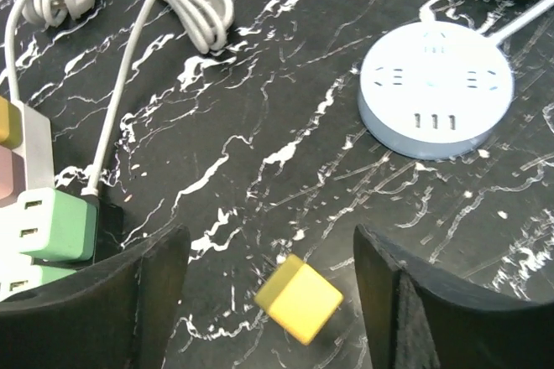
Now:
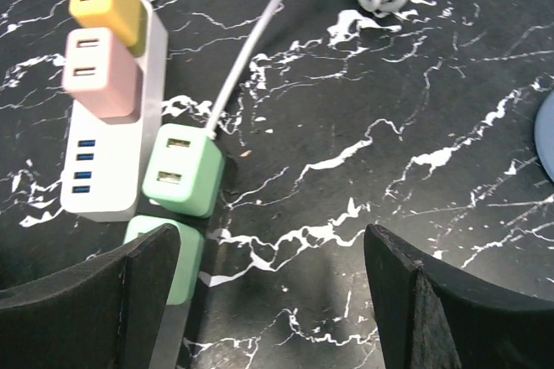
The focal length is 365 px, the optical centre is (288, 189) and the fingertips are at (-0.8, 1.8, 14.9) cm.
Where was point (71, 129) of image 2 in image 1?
out of view
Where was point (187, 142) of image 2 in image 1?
[40, 200]
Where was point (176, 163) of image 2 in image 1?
[32, 220]
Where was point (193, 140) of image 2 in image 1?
[44, 198]
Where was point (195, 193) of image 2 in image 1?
[54, 240]
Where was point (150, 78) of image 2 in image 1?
[32, 160]
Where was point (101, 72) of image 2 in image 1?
out of view
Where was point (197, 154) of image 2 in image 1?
[50, 208]
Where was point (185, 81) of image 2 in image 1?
[70, 154]
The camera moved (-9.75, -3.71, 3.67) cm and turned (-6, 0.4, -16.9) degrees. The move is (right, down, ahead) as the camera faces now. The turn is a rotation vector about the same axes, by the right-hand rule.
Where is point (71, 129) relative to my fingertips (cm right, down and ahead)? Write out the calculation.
Match in image 1: out of view, so can't triangulate
Estimated depth ≈ 24.0 cm
Right of the camera = (x - centre x) * depth / focal length = (71 - 288) * 24.0 / 365 = -14.3 cm
Down from the camera = (y - centre y) * depth / focal length = (129 - 189) * 24.0 / 365 = -3.9 cm
Offset = (right, down, depth) - fingertips = (-14.3, -3.9, 24.0) - (-0.8, 1.8, 14.9) = (-13.5, -5.7, 9.1) cm
Between the fingers? no
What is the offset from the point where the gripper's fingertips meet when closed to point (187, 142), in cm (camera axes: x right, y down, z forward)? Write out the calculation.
Match in image 1: (40, 200)
Lens distortion: small
With the camera's turn undone = (40, 200) rotated by (6, -0.4, 16.9) degrees = (46, 88)
Shift in x = 46 - 187 = -141 px
Pixels from centre = 46 - 288 = -242 px
Depth = (focal length * move right - pixels from centre * move ahead) / shift = (365 * (-9.75) - (-242) * 3.67) / (-141) = (-3558.75 - (-888.14)) / (-141) = -2670.61 / (-141) = 18.9 cm
Right of the camera = (x - centre x) * depth / focal length = (187 - 288) * 18.9 / 365 = -5.2 cm
Down from the camera = (y - centre y) * depth / focal length = (142 - 189) * 18.9 / 365 = -2.4 cm
Offset = (right, down, depth) - fingertips = (-5.2, -2.4, 18.9) - (-0.8, 1.8, 14.9) = (-4.4, -4.2, 4.0) cm
Between the fingers? no
